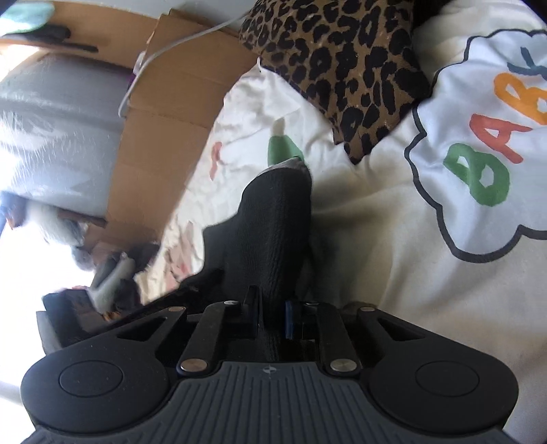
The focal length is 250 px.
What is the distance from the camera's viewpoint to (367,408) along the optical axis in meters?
0.04

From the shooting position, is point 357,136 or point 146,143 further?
point 146,143

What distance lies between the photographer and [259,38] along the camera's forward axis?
0.721 ft

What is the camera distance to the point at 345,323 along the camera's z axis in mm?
80

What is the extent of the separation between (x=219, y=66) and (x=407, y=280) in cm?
48.4

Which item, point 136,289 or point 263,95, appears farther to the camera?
point 136,289

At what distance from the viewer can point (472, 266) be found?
94 millimetres

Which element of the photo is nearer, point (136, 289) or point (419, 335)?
point (419, 335)

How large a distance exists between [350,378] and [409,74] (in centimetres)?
16.2

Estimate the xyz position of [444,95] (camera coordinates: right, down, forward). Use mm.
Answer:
(107, -83, 112)

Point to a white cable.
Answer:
[161, 51]

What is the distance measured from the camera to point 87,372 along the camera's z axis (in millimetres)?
44

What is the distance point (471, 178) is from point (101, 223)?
40.04 inches

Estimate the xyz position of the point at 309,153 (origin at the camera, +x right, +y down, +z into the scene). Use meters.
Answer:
(0.037, -0.072, 0.228)

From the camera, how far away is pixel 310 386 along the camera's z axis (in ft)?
0.16

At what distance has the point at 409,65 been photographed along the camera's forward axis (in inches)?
4.57

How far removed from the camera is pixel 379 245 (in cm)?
14.7

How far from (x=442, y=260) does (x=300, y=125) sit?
184 millimetres
